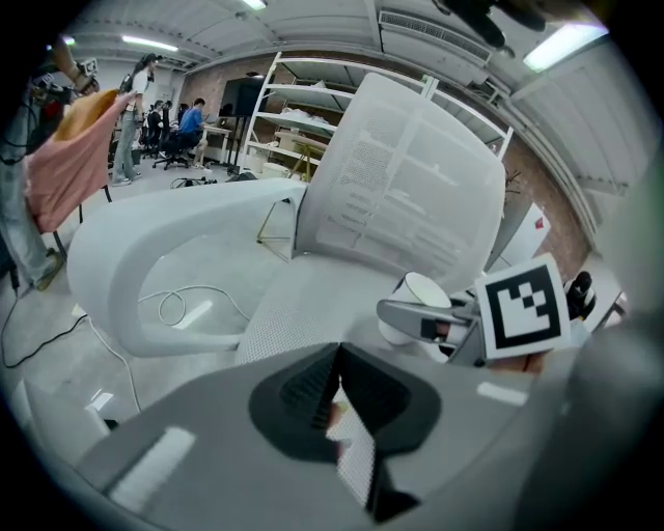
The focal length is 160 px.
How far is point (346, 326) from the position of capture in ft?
0.724

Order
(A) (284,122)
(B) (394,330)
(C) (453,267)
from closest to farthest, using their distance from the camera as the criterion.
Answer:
1. (B) (394,330)
2. (C) (453,267)
3. (A) (284,122)

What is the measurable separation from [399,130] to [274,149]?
203.7 centimetres

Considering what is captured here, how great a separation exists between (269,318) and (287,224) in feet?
4.153

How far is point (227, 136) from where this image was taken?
2.109 m

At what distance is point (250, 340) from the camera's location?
0.155 m

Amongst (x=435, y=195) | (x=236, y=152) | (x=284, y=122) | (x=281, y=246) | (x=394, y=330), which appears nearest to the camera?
(x=394, y=330)

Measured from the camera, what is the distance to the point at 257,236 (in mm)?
1003

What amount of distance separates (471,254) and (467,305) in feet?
0.820

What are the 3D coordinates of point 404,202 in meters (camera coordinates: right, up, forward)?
(0.133, 0.123, 0.284)

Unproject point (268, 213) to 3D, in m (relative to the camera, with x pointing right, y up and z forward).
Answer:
(-0.649, 0.490, 1.376)

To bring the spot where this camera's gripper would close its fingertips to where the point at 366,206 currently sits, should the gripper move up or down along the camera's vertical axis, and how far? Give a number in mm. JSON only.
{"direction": "up", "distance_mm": 162}

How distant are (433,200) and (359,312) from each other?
271mm

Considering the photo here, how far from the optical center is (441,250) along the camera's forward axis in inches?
12.95

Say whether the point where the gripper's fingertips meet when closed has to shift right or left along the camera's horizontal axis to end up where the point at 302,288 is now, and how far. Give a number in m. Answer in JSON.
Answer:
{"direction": "left", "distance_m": 0.063}

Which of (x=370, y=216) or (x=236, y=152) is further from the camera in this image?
(x=236, y=152)

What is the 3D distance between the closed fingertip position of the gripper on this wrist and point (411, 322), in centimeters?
8.3

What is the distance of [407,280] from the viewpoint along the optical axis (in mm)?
190

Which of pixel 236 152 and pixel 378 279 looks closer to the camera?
pixel 378 279

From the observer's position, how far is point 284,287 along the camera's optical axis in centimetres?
23.6

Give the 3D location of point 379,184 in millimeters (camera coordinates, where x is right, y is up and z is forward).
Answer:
(78, 148, 264)

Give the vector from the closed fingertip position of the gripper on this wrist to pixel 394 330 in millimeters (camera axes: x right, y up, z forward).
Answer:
(72, -37, 89)

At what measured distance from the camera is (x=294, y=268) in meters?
0.283

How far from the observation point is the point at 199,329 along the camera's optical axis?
425 mm

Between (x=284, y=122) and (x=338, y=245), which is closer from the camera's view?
(x=338, y=245)

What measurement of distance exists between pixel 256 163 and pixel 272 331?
8.705 feet

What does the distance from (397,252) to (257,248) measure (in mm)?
853
